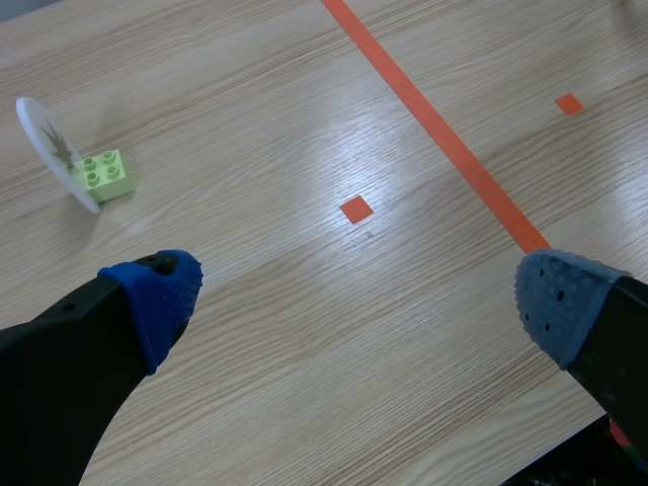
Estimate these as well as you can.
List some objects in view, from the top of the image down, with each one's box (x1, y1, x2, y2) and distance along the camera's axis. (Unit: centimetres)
- orange tape strip: [322, 0, 550, 252], 30.5 cm
- orange tape square: [555, 93, 584, 115], 34.4 cm
- white round disc: [16, 97, 100, 215], 28.7 cm
- light green toy block: [78, 150, 136, 202], 32.3 cm
- orange tape square: [340, 195, 374, 224], 32.0 cm

